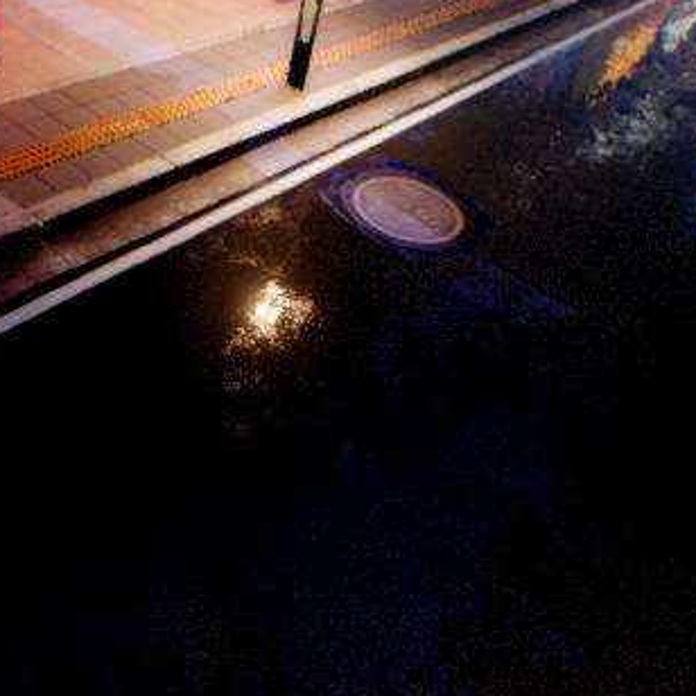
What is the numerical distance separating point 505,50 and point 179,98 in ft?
18.1

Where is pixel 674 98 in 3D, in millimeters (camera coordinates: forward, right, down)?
(10466, 4447, -3480)

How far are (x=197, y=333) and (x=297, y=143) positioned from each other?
118 inches

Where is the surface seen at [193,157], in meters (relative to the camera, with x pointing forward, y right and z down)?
(6.22, -1.39, -1.70)

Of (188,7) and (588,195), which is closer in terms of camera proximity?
(588,195)

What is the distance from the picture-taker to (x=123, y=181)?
5.70m

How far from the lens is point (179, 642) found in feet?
11.5

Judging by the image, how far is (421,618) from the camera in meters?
3.96

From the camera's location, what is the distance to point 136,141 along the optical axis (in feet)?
20.3

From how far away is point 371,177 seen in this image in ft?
23.2

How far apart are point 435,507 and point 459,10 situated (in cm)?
867

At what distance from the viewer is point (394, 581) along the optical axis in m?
4.06

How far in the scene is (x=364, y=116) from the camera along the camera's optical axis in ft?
26.1

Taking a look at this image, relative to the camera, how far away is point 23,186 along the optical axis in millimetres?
5353

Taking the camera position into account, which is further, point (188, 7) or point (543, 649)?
point (188, 7)

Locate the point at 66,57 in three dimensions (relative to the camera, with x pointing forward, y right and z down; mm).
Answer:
(7012, -2914, -3005)

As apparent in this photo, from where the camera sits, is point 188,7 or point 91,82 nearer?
point 91,82

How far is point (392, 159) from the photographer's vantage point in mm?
7438

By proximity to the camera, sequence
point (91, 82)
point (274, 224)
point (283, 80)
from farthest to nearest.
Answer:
point (283, 80) > point (91, 82) > point (274, 224)

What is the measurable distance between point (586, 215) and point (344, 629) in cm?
518

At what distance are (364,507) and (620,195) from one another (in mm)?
5217

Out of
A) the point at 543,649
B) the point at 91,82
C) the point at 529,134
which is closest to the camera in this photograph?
the point at 543,649

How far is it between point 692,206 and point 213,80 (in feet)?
17.3
